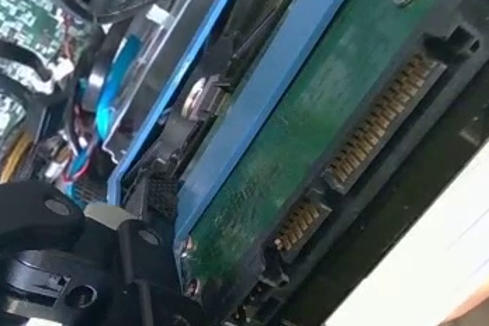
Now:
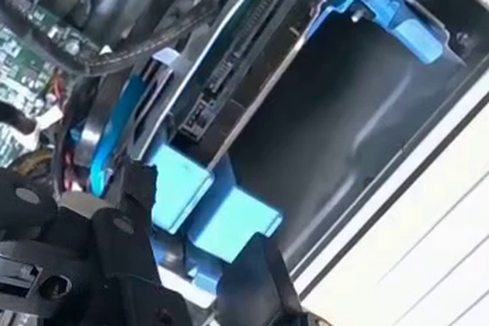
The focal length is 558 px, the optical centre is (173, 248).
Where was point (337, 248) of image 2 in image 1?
hidden
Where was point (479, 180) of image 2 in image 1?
hidden
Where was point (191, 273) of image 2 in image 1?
hidden
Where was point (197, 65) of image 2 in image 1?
[180, 17]
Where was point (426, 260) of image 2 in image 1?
hidden
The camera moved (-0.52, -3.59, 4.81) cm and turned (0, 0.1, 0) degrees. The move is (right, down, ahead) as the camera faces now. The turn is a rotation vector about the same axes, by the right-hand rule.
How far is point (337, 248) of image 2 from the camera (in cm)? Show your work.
Same point in image 1: hidden, so can't triangulate
Depth ≈ 18.9 cm
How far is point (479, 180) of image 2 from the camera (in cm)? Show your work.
Same point in image 1: hidden, so can't triangulate
Depth ≈ 36.0 cm
